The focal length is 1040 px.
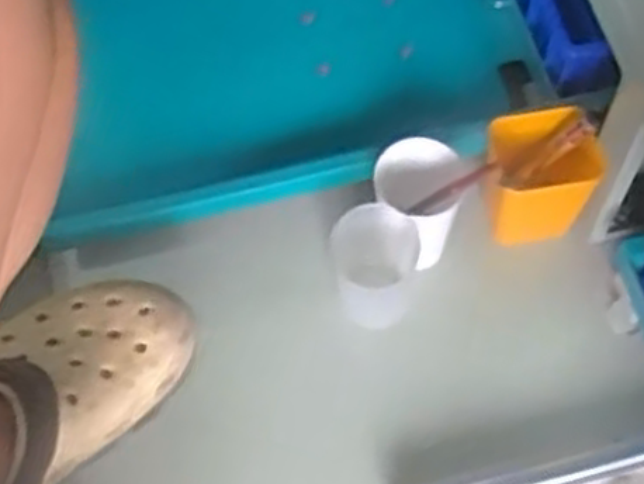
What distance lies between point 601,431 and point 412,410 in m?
0.135

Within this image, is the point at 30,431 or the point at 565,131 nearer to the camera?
the point at 30,431

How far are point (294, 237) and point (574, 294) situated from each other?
215 mm

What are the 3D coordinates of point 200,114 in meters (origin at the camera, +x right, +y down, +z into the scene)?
(-0.091, -0.096, 0.774)

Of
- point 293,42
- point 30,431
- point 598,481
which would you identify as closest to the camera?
point 30,431

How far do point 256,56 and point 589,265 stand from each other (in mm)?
299

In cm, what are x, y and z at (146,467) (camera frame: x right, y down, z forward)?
(-11.9, 15.3, 71.9)

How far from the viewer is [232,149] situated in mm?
762

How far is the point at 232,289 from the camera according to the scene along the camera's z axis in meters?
0.780

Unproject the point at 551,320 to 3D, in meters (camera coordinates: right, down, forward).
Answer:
(0.172, 0.058, 0.774)

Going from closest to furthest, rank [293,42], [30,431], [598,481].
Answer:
[30,431] → [598,481] → [293,42]

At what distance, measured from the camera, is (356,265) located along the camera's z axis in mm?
715

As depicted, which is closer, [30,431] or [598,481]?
[30,431]

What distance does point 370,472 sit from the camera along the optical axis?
732 mm

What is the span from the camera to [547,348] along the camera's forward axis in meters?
0.767

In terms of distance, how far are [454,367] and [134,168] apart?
0.904 ft

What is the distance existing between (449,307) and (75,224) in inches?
10.99

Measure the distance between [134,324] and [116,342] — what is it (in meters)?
0.016

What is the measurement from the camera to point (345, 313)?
775 mm

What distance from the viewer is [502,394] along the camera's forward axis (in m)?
0.756

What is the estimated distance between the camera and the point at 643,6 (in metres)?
0.621

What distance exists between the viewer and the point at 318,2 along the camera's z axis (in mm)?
811

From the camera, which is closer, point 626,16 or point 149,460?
point 626,16
